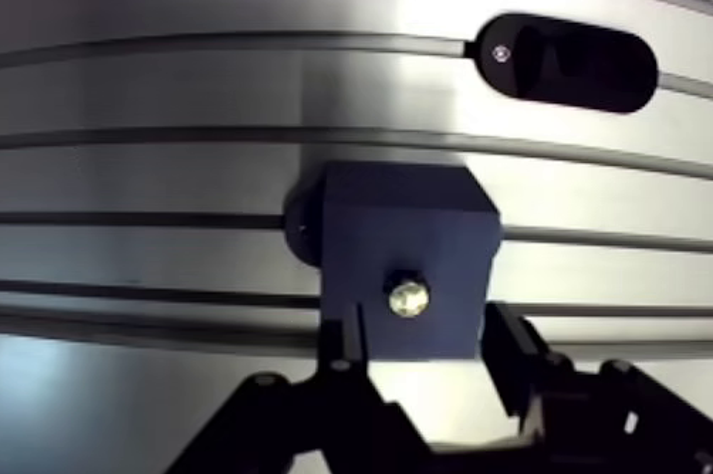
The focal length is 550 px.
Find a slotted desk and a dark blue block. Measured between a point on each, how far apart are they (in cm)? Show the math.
Slotted desk: pixel (85, 182), depth ≈ 29.2 cm
Dark blue block: pixel (405, 223), depth ≈ 22.4 cm
Difference across the image ≈ 17.6 cm
Depth difference = 29.2 - 22.4 = 6.8 cm
Straight-line distance = √(difference across the image² + depth difference²) = √(17.6² + 6.8²) = 18.9 cm
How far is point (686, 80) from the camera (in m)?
0.254
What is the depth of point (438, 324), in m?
0.243
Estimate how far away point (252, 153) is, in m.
0.283
